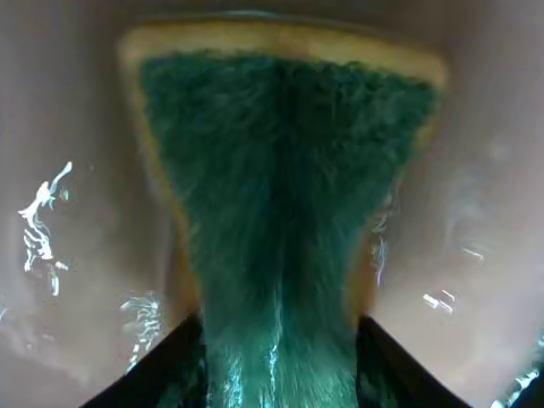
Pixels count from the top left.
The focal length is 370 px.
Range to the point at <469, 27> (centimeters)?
approx. 7.3 cm

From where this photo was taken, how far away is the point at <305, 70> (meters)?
approx. 0.074 m

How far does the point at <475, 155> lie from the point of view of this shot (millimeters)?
approx. 85 mm

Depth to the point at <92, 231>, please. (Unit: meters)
approx. 0.088 m

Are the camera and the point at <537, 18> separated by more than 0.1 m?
no

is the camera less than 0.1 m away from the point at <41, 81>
yes

